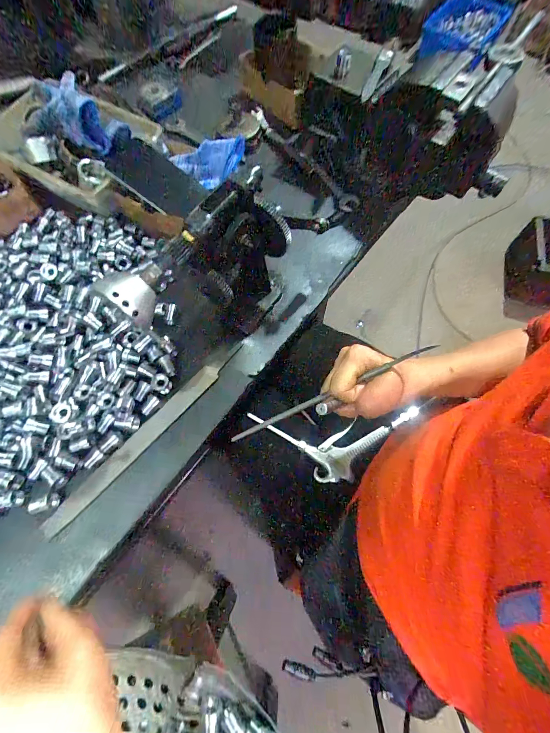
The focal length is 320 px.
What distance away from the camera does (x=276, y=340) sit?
1.472 feet

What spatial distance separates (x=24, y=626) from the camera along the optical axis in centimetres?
22.2

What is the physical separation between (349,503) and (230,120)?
69.6 cm

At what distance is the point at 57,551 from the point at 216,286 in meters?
0.356

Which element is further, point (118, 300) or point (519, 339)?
point (519, 339)

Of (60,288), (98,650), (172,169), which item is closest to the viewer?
(98,650)

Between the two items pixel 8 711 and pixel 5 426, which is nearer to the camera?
pixel 8 711

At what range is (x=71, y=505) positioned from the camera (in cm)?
35.9

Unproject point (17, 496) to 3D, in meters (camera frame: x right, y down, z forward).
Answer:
(-0.287, 0.145, 0.358)

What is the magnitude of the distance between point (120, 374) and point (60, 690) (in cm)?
27.9

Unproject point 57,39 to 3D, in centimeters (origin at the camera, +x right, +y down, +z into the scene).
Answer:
(-42.1, -63.3, 62.2)

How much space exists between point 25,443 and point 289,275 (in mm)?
383

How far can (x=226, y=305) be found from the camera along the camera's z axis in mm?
448

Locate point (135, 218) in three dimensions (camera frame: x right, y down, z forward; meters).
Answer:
(-0.215, -0.227, 0.493)

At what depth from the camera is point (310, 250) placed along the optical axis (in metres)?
0.490

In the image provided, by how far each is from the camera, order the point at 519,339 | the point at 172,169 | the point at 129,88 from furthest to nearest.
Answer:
the point at 129,88, the point at 172,169, the point at 519,339

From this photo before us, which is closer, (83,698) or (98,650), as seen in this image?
(83,698)

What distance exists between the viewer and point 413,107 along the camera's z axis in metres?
0.400

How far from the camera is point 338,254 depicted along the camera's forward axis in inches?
19.78

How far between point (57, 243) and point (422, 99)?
1.725 ft

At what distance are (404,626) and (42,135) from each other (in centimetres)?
82.3

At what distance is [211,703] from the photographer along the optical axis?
317 mm

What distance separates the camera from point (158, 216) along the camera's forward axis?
47.8 cm
